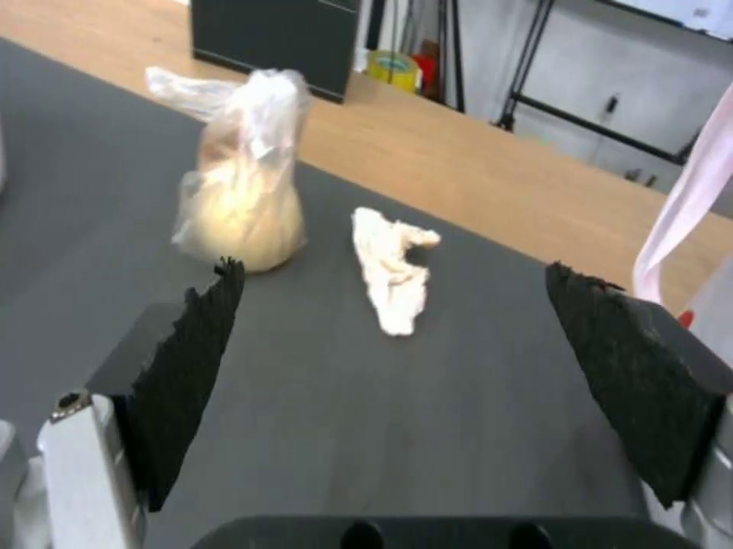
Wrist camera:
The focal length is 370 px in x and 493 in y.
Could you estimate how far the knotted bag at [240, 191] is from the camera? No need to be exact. 24 cm
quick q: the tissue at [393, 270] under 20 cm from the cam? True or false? false
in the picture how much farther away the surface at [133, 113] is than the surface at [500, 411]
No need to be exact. 11 cm
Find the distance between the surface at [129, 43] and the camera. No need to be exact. 46 cm
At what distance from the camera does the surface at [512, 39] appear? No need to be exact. 263 cm
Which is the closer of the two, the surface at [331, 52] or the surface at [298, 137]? the surface at [298, 137]
